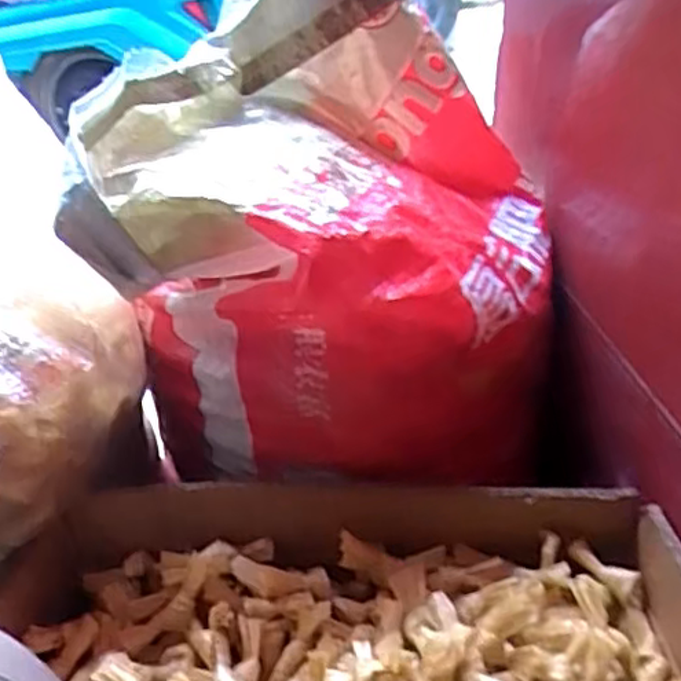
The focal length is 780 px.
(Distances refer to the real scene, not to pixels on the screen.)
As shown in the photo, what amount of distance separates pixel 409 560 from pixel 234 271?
24.6 centimetres

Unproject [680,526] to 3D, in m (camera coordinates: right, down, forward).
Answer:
(0.226, 0.124, 0.531)

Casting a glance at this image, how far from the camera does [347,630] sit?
0.538 meters

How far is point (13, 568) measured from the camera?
51.5 centimetres

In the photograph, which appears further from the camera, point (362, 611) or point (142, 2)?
point (142, 2)

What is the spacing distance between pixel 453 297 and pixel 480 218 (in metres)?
0.147

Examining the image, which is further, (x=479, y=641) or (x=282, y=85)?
(x=282, y=85)

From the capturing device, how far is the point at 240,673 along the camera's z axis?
0.506 m

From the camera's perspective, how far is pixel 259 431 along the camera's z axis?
1.928 feet

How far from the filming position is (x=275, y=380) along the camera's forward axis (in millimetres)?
554

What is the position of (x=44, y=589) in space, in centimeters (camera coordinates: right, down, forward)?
(-21.3, 17.9, 54.9)

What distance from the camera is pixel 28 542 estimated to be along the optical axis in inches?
20.31

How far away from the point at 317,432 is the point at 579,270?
10.06 inches

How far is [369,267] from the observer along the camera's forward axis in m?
0.485

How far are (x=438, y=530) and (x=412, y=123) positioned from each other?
0.330 metres

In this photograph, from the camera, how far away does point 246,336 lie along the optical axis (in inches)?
20.93

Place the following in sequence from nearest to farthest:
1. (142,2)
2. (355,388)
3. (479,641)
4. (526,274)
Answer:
1. (479,641)
2. (355,388)
3. (526,274)
4. (142,2)

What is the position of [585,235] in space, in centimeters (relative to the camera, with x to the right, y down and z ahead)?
(19.9, -8.5, 64.8)

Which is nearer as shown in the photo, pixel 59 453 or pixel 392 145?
pixel 59 453

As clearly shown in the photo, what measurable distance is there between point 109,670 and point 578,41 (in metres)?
0.691

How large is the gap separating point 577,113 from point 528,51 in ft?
0.332

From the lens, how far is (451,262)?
0.539 m

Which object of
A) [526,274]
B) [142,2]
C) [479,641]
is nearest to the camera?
[479,641]
